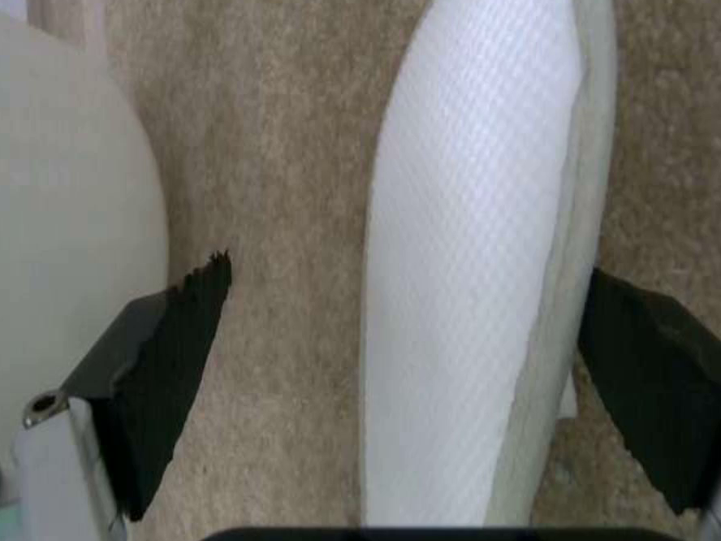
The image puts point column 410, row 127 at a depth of 16 centimetres.
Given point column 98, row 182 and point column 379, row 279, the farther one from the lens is point column 98, row 182.
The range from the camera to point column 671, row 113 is 12 centimetres.
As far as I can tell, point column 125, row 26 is 37 centimetres from the camera.
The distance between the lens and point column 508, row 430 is 12 centimetres.
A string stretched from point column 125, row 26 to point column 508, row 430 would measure 42 centimetres.
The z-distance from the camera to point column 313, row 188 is 22 centimetres.
